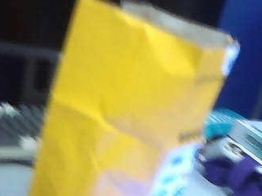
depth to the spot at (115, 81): 0.252 m
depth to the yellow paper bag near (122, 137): 0.254 m
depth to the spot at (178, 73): 0.236 m
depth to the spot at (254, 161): 0.647 m
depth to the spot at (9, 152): 0.562 m
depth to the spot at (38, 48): 0.571 m
